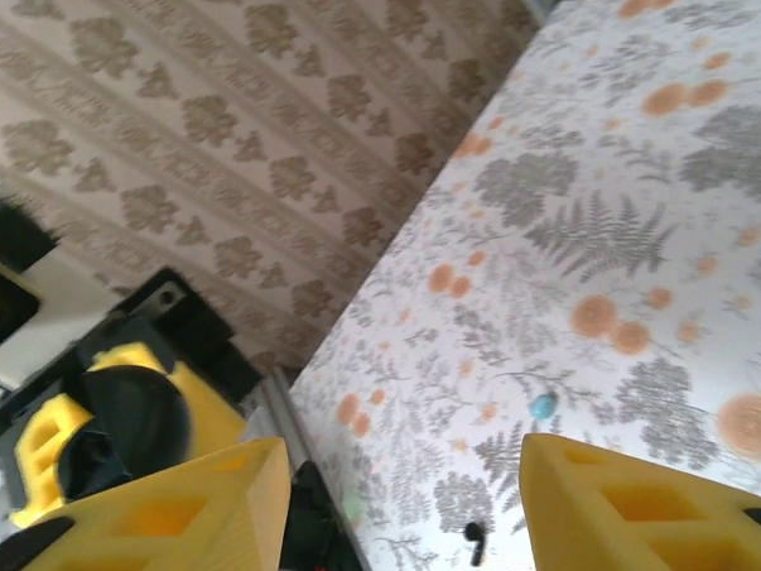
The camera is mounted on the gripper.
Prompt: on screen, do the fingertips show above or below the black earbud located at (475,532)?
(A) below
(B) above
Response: (B)

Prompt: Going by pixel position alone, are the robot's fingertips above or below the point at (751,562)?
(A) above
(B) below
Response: (A)

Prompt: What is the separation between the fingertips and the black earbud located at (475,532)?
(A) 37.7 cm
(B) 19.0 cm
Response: (A)

